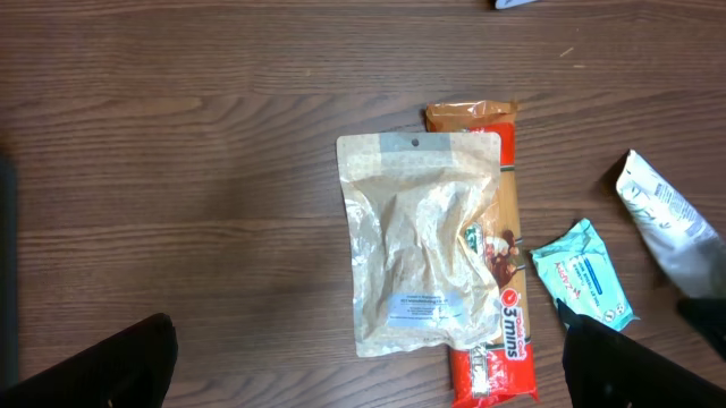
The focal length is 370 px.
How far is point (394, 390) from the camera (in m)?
0.398
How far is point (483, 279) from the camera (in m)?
0.355
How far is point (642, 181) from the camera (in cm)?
39.5
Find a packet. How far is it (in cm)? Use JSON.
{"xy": [573, 264], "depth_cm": 39.4}
